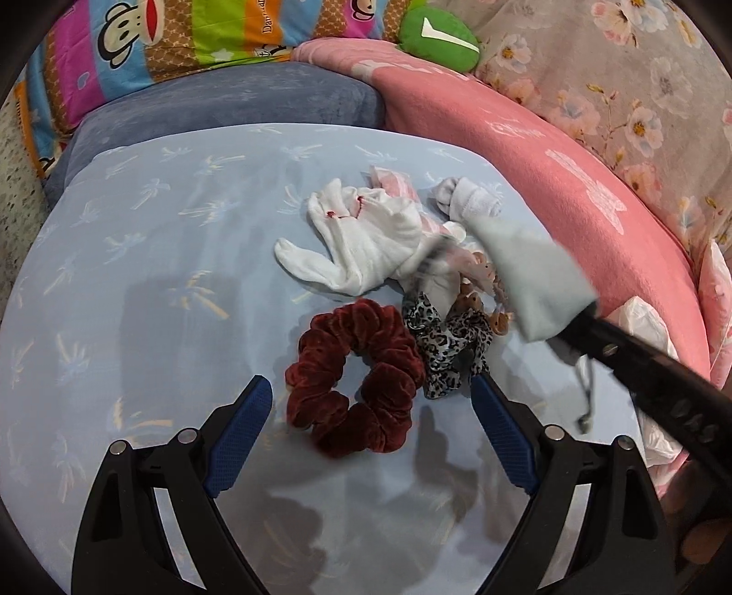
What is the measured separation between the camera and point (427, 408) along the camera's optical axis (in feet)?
0.515

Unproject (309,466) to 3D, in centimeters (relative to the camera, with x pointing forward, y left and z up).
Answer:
(12.5, 3.3, -8.7)

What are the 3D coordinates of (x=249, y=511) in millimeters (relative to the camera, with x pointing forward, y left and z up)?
(103, 63, -109)

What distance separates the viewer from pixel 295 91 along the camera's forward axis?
0.451 meters

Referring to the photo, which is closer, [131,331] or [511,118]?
[131,331]

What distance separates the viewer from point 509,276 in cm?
10.3

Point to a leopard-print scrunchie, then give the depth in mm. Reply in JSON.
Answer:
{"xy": [446, 348], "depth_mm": 162}

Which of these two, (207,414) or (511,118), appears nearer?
(207,414)

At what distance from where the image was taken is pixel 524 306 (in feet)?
0.316

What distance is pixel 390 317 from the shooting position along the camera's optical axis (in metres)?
0.158

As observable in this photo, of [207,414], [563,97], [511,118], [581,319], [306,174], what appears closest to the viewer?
[581,319]

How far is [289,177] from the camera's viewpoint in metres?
0.246

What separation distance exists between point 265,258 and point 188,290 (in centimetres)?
6.1

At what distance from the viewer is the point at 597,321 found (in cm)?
10.0

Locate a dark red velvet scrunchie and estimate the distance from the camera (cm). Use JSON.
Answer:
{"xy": [352, 380], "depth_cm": 15.8}

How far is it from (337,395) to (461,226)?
0.646 ft

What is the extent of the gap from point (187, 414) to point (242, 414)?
0.073 metres

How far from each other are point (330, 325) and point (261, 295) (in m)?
0.058

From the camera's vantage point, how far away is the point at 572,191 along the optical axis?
0.355 metres

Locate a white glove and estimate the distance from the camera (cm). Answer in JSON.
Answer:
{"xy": [362, 243], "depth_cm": 19.1}
